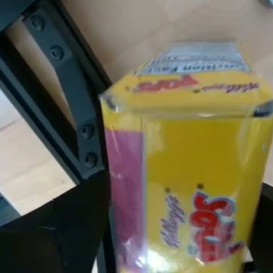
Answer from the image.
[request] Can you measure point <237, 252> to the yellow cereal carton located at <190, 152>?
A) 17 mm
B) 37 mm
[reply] B
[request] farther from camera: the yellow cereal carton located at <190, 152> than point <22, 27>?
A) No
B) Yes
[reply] A
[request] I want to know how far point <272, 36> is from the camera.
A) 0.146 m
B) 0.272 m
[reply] A
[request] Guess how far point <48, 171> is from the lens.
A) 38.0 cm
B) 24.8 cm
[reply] B
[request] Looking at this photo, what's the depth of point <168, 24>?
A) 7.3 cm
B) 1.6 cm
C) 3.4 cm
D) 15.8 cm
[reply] D
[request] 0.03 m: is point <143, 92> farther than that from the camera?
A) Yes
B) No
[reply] A
